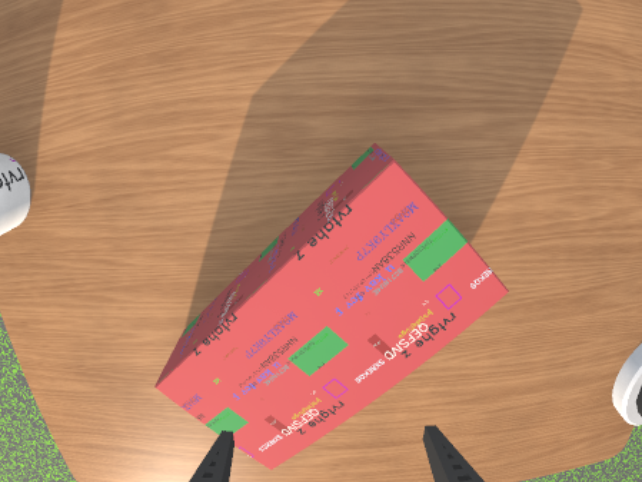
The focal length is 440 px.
[INFO] nearer to lens (the surface at x=75, y=386 / the box at x=331, y=313): box at x=331, y=313
[INFO] spatial distance the surface at x=116, y=312 to the box at x=331, y=313 (centimetres): 16.2
[INFO] depth order the surface at x=112, y=150 vs the surface at x=561, y=365 - farther: surface at x=561, y=365
[INFO] deeper of the surface at x=426, y=223 and the surface at x=116, y=312: surface at x=116, y=312
[INFO] the surface at x=396, y=406 or the surface at x=272, y=126 farther away: surface at x=396, y=406
[INFO] Euclidean distance the surface at x=396, y=406 to the surface at x=426, y=223 (centimetres): 17.0
[INFO] range the surface at x=561, y=365 to the surface at x=75, y=386 (centimetres): 37.8
